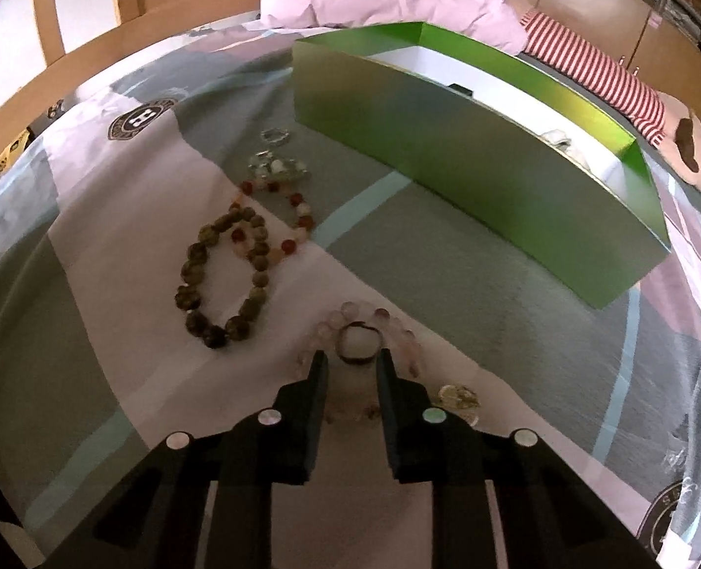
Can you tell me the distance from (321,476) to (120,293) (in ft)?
0.452

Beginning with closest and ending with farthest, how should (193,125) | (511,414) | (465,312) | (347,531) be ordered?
(347,531) → (511,414) → (465,312) → (193,125)

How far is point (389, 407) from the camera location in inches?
3.25

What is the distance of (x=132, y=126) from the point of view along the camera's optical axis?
214 millimetres

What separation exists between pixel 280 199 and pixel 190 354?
10.1 centimetres

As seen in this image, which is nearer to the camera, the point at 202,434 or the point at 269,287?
the point at 202,434

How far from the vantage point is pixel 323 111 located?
192 millimetres

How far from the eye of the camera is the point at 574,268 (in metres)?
0.147

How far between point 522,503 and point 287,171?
0.642 ft

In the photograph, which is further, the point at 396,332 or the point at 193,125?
the point at 193,125

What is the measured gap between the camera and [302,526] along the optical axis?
91 mm

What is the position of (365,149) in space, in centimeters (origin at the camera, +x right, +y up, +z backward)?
(1.0, 9.4, -19.6)

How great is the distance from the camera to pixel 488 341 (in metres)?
0.138

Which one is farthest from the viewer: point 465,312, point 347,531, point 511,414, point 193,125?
point 193,125

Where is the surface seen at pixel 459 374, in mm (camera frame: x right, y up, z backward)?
(50, -41, -129)

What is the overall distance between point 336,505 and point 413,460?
63 millimetres

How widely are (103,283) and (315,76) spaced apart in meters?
0.189

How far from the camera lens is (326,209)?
6.71 inches

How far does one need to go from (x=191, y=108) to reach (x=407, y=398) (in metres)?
0.270

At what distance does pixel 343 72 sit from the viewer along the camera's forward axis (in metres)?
0.156

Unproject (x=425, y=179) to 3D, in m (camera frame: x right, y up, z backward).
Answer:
(0.048, 0.068, -0.184)

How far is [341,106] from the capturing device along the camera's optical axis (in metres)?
0.179

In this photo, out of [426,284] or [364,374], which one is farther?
[426,284]
